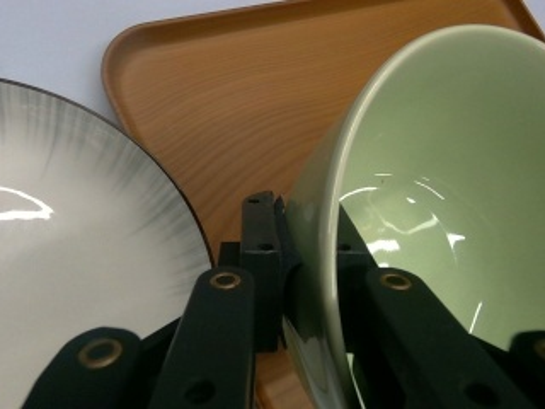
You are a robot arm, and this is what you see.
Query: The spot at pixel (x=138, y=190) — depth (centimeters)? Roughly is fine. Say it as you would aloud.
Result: Fifteen centimetres
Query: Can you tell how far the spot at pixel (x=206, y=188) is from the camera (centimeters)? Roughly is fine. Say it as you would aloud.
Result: Eighteen centimetres
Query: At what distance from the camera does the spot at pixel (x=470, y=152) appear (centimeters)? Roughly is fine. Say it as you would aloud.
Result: Seventeen centimetres
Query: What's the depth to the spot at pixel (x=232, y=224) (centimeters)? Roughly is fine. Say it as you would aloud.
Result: Eighteen centimetres
